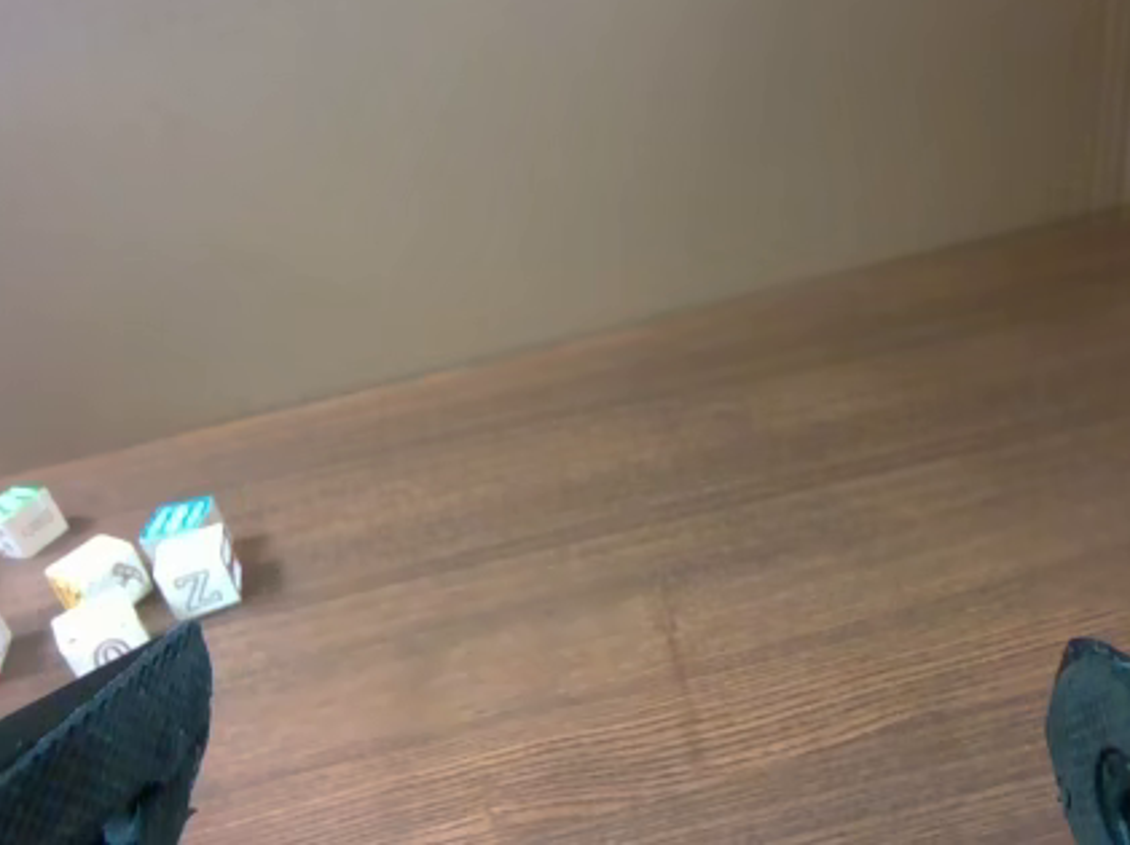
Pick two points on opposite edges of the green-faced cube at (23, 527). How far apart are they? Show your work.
Actual span ~ 4.0 cm
Endpoints: (1, 493), (39, 552)
Apparent span = sqrt((39 - 1)**2 + (552 - 493)**2) = 70 px
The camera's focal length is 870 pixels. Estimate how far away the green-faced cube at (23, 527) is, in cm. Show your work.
Depth = focal length * actual span / apparent span = 870 * 4.0 / 70 = 49.7 cm
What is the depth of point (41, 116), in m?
0.518
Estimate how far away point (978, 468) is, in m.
0.420
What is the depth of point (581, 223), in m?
0.617
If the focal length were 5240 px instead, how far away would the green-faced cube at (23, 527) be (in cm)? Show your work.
Depth = focal length * actual span / apparent span = 5240 * 4.0 / 70 = 299.4 cm
